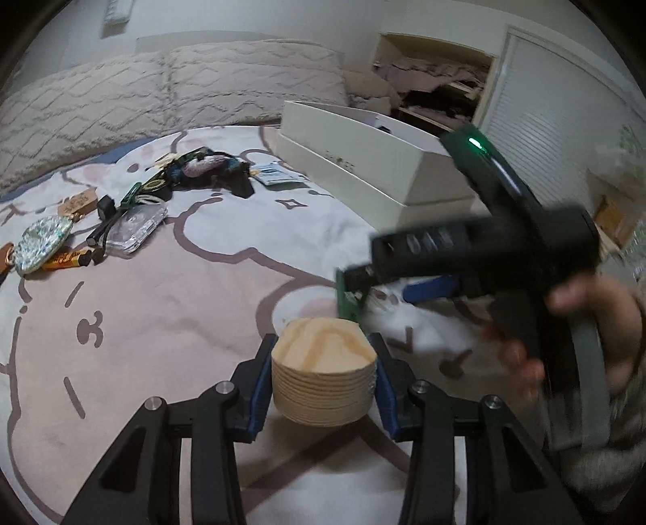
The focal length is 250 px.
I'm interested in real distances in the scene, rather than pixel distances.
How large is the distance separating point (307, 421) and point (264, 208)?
0.238m

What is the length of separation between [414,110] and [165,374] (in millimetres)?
1603

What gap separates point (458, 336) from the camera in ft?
0.616

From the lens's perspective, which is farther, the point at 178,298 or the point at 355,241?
the point at 355,241

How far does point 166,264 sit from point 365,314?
17.6cm

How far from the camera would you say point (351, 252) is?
0.818 feet

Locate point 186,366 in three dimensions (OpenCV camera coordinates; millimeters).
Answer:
(-84, 55, 131)

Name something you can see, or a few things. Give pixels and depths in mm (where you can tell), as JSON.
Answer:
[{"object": "blue packet", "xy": [274, 173], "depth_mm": 338}, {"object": "shell-pattern pouch", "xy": [40, 242]}, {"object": "white shoe box", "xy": [363, 162], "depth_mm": 283}, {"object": "green tag", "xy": [348, 294], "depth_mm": 177}, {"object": "clear case", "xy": [135, 225]}, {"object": "oval plywood block", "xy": [323, 377], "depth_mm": 82}]

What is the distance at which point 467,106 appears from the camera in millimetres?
964

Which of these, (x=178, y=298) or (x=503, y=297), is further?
(x=178, y=298)

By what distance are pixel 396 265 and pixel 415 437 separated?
78 mm

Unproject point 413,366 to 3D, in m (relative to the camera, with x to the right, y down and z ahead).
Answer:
(0.068, 0.065, 0.164)

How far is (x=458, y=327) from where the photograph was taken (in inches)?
7.67

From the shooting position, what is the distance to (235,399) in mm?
72

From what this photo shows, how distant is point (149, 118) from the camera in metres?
0.440

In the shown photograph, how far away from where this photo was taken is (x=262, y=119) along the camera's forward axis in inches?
24.76

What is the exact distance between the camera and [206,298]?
0.568ft

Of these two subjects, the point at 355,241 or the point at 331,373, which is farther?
the point at 355,241
